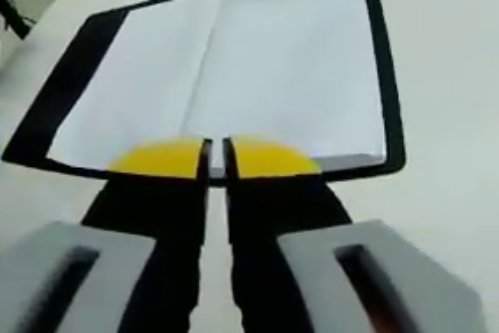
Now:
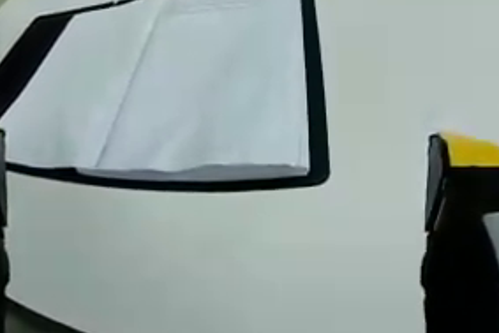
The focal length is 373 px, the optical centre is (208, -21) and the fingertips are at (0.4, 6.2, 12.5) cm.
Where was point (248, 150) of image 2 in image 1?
[327, 141]
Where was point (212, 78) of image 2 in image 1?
[283, 69]
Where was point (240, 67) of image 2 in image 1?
[310, 57]
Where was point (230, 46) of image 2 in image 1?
[297, 35]
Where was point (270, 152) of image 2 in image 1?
[348, 142]
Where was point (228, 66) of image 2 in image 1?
[298, 56]
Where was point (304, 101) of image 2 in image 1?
[376, 88]
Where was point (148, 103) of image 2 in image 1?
[220, 98]
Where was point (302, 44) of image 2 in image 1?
[369, 30]
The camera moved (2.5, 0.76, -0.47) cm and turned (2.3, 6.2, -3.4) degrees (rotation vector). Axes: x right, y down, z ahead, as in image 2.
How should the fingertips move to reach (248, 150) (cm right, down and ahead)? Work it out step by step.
Match in image 1: (327, 141)
Lens distortion: too large to triangulate
Depth ≈ 26.8 cm
Right of the camera ≈ 3.1 cm
Down from the camera ≈ 13.3 cm
Offset = (right, down, depth) - fingertips = (3.1, 13.3, 26.8) - (0.4, 6.2, 12.5) = (2.7, 7.1, 14.3) cm
Between the fingers? no
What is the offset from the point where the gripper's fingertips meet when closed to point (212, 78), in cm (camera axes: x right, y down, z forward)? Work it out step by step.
Match in image 1: (283, 69)
Lens distortion: too large to triangulate
Depth ≈ 35.6 cm
Right of the camera ≈ 0.4 cm
Down from the camera ≈ 9.7 cm
Offset = (right, down, depth) - fingertips = (0.4, 9.7, 35.6) - (0.4, 6.2, 12.5) = (0.0, 3.5, 23.1) cm
Between the fingers? no
